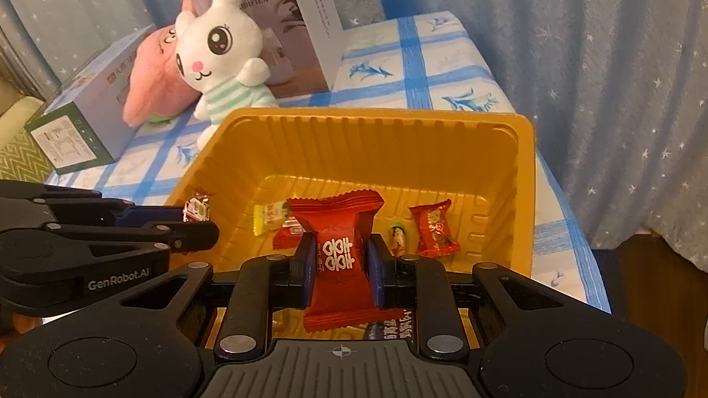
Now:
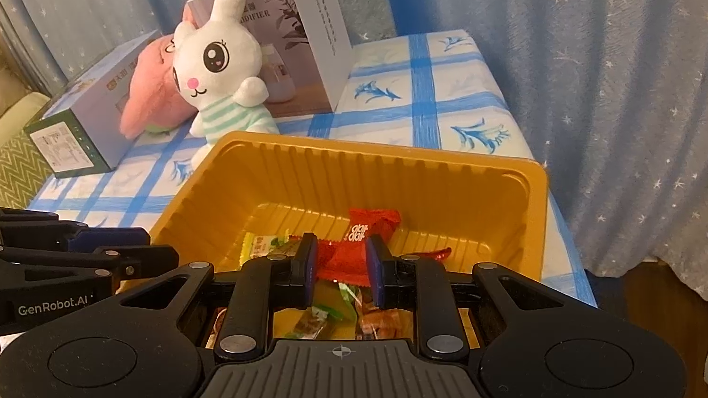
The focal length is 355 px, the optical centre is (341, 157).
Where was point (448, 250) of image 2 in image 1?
[448, 202]
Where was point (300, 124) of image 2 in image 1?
[299, 103]
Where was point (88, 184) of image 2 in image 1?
[92, 176]
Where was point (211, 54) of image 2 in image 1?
[215, 38]
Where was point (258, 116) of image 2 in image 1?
[260, 94]
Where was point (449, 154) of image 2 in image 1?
[444, 113]
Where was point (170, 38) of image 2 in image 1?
[168, 29]
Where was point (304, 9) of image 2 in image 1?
out of view
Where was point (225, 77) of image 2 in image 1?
[228, 58]
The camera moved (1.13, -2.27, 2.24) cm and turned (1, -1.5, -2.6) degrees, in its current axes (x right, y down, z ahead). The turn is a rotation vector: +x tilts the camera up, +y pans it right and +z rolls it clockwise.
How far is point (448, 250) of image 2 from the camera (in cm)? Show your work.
Match in image 1: (448, 202)
Lens distortion: too large to triangulate
Depth ≈ 23.0 cm
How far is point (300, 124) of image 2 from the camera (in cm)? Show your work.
Match in image 1: (299, 103)
Lens distortion: small
Corrected for the turn = (299, 103) rotated by (-1, 1.5, 2.6) degrees = (311, 108)
Parallax in y = 108 − 124 = -16 px
Pixels from centre = 108 − 157 = -49 px
Depth = (focal length × move down − pixels from centre × move ahead) ÷ parallax = (355 × (-2.27) − (-49) × 2.24) ÷ (-16) = (-805.85 − (-109.76)) ÷ (-16) = -696.09 ÷ (-16) = 43.5 cm
